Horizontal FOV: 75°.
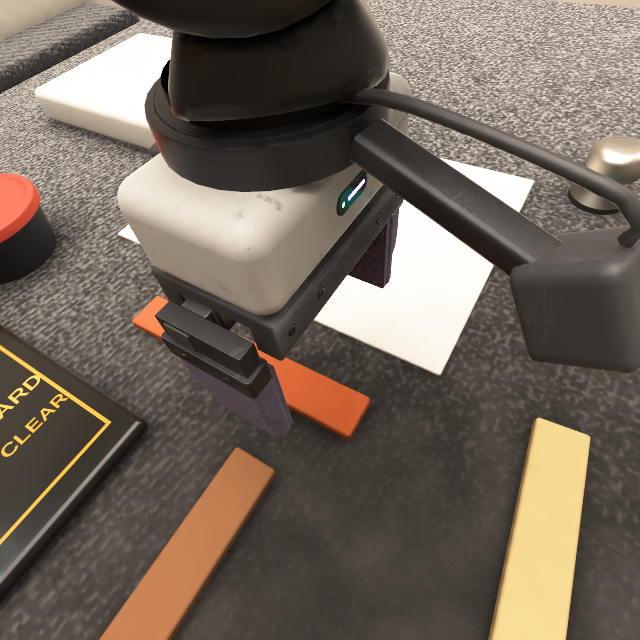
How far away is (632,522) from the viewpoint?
8.07 inches

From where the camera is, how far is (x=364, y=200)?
0.142m

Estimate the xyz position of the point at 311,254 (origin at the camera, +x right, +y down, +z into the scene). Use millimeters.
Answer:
(-3, -20, 124)

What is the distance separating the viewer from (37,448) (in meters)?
0.243

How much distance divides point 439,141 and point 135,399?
36.4 cm

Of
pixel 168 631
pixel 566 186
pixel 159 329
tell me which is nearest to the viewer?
pixel 168 631

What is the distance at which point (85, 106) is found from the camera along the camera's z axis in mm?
451

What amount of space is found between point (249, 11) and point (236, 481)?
21.1 centimetres

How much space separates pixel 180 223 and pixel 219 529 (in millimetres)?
170

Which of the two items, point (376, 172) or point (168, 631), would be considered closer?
point (376, 172)

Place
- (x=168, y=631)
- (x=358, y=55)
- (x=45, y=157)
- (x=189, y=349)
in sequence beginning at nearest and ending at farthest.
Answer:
(x=358, y=55) < (x=189, y=349) < (x=168, y=631) < (x=45, y=157)

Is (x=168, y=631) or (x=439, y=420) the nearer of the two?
(x=168, y=631)

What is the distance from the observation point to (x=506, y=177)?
1.208ft

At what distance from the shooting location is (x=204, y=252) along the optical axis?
0.108 m

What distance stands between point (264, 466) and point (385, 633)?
9.5cm

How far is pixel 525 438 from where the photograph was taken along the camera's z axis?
9.21 inches

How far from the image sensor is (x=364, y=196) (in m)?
0.141

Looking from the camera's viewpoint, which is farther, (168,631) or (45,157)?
(45,157)

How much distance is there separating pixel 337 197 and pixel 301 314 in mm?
39

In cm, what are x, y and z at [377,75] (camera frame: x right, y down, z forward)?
(1.3, -5.7, 9.7)

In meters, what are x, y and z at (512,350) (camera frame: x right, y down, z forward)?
(0.125, 0.020, 0.268)

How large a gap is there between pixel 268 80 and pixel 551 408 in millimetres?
237

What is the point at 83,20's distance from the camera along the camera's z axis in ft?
3.516
